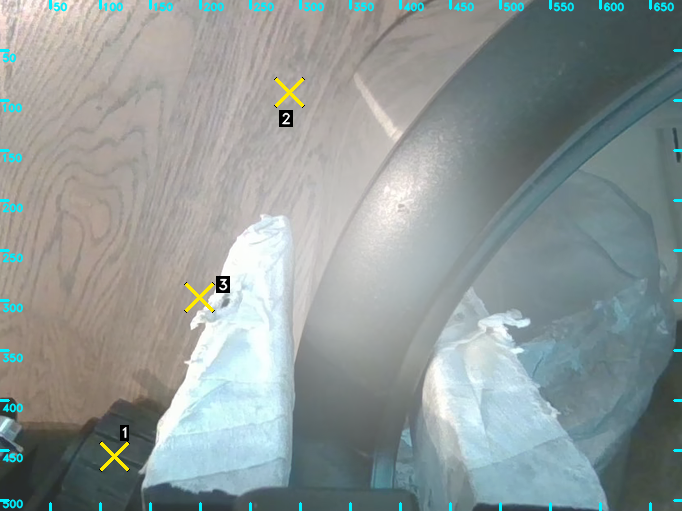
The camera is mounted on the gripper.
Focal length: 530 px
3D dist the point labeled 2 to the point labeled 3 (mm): 189
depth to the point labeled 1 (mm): 404
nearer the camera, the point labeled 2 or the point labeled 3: point labeled 2
